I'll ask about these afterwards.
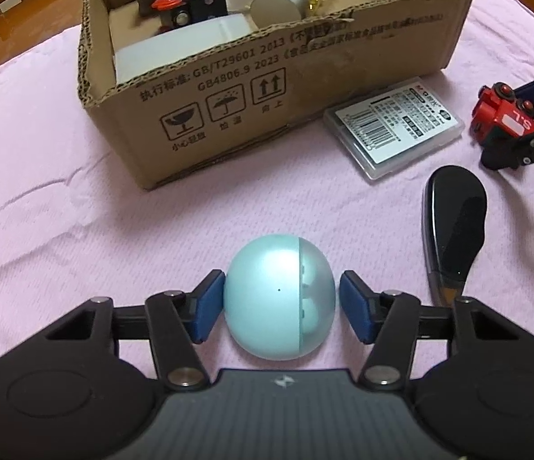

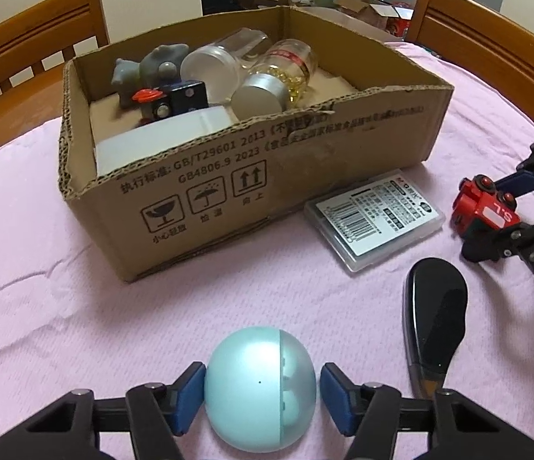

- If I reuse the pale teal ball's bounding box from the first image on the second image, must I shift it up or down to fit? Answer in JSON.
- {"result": "down"}
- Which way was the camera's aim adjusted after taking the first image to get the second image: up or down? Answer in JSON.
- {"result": "up"}
